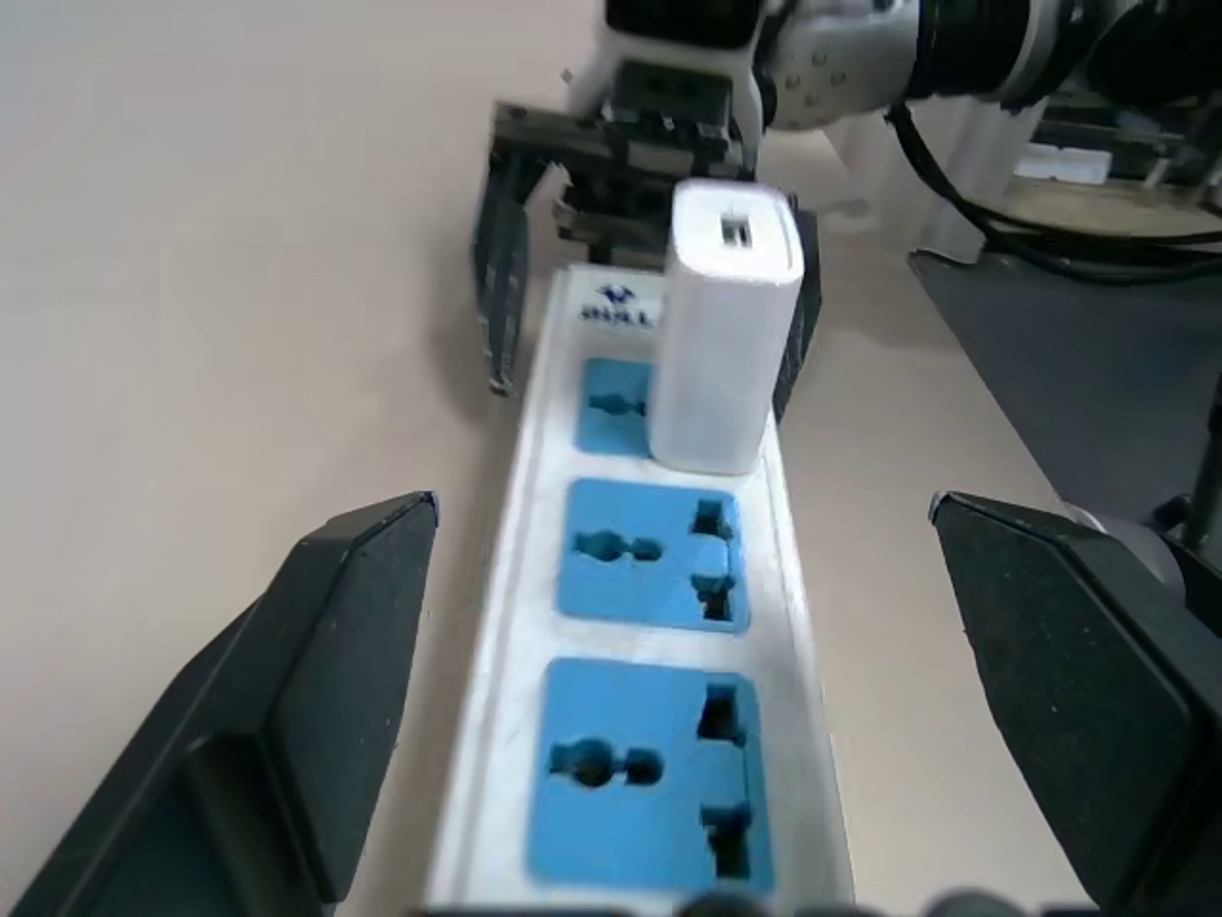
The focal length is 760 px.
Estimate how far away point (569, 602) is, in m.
0.128
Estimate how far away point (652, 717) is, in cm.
11.3
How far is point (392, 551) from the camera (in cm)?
8.6
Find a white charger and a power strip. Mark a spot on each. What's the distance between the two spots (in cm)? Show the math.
White charger: at (736, 268), depth ≈ 12.9 cm
Power strip: at (642, 755), depth ≈ 11.0 cm
Gap across the image ≈ 7.8 cm
Depth gap = 12.9 - 11.0 = 1.9 cm
Straight-line distance = sqrt(gap across the image^2 + depth gap^2) = sqrt(7.8^2 + 1.9^2) = 8.0 cm
